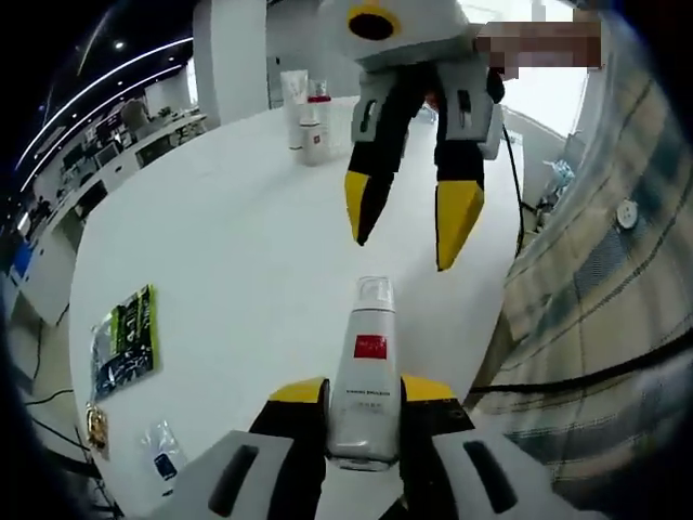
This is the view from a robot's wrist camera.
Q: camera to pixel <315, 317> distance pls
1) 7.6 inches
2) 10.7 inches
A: 1)
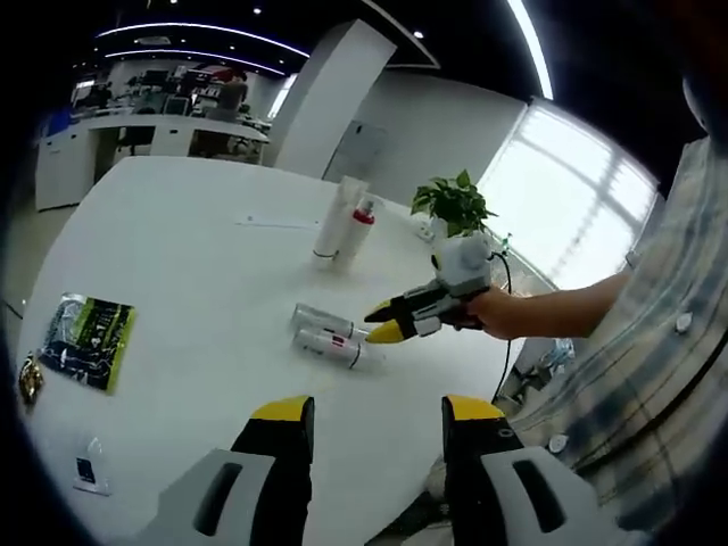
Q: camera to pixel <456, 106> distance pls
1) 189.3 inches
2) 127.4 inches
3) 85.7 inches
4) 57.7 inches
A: 3)
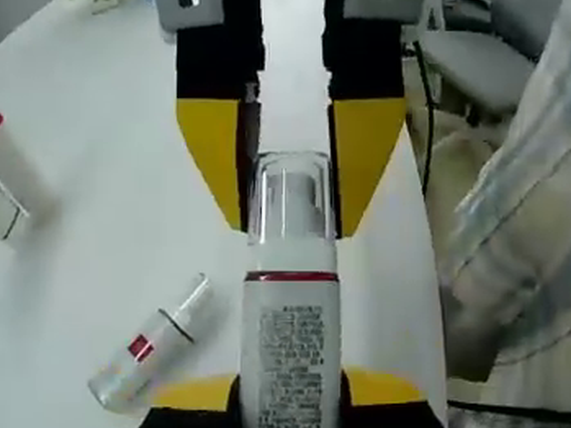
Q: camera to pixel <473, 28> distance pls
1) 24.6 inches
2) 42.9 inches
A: 2)
